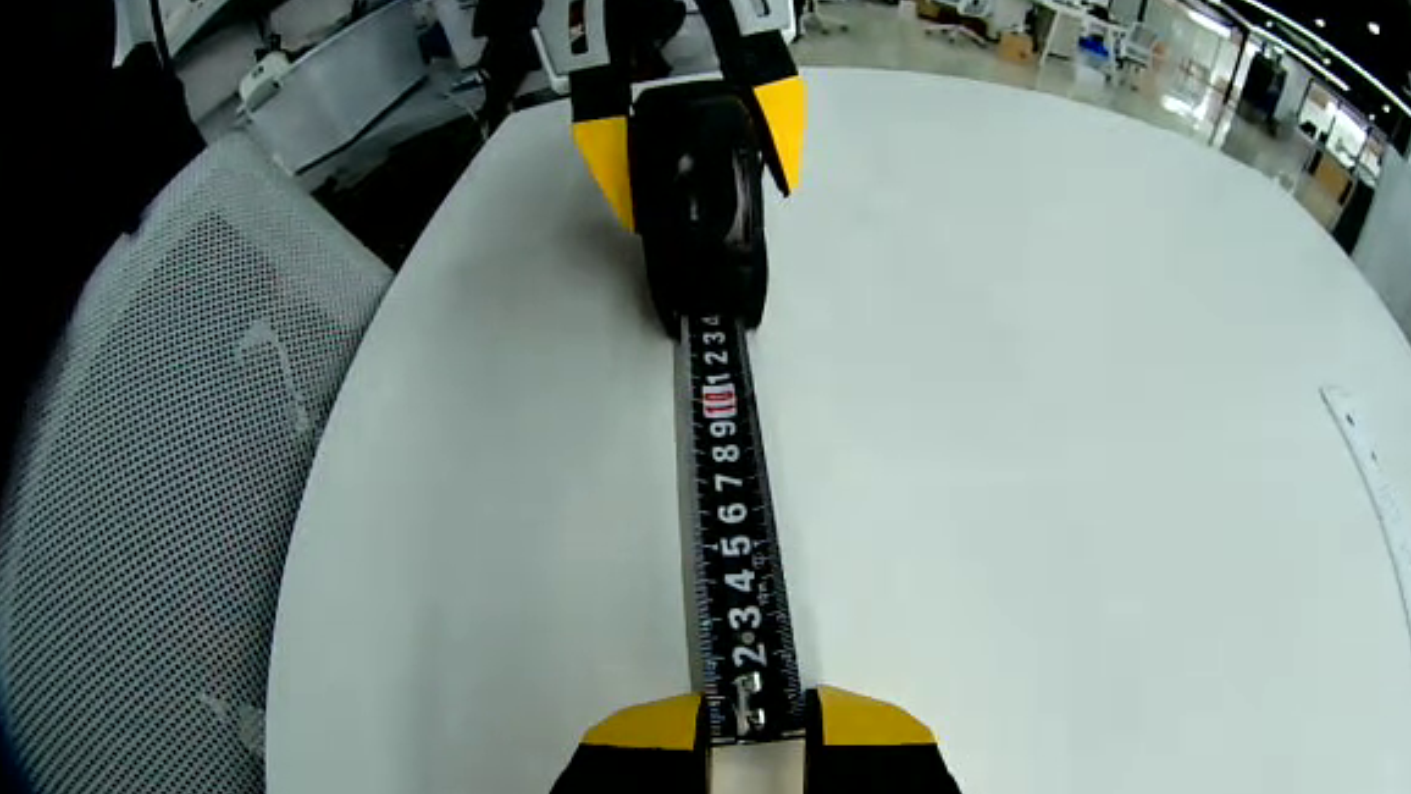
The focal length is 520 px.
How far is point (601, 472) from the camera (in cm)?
16.2
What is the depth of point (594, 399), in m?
0.179
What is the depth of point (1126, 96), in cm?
271.9
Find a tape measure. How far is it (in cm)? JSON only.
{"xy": [750, 685], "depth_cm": 11.5}
